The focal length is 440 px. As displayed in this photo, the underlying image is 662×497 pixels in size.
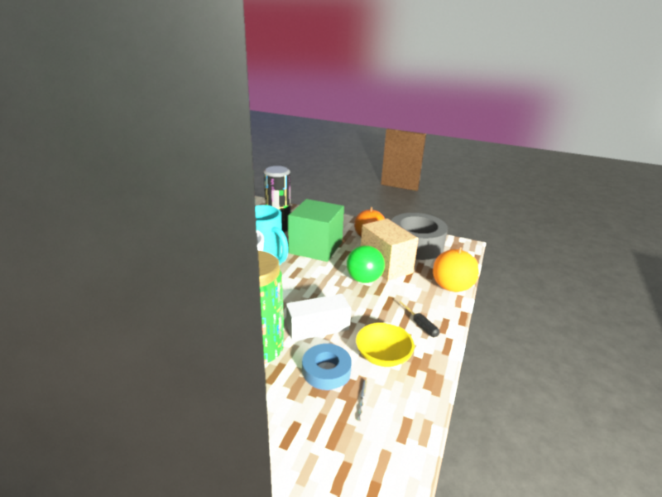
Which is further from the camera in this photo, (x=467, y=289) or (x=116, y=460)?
(x=467, y=289)

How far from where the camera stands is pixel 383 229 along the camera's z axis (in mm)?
800

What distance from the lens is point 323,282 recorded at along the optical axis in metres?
0.777

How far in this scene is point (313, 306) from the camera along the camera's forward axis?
0.649 metres

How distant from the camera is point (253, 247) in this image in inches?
9.61

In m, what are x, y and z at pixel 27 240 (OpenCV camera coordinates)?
(-0.155, -0.004, 0.223)

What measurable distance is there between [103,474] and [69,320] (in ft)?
0.470

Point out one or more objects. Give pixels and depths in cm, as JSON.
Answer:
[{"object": "bowl", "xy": [385, 345], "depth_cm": 63.8}, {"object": "box", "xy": [318, 316], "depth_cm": 63.6}]

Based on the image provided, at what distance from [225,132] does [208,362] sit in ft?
0.492

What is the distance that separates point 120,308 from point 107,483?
165mm

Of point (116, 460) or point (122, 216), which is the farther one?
point (116, 460)

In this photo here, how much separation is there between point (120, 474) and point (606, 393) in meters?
1.963

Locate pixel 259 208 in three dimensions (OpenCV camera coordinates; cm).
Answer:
(-13.3, -7.4, 81.1)

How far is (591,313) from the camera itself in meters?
2.217

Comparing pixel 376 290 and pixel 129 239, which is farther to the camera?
pixel 376 290

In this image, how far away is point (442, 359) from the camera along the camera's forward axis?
62.1cm

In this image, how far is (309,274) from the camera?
79.9cm

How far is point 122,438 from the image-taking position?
304 mm
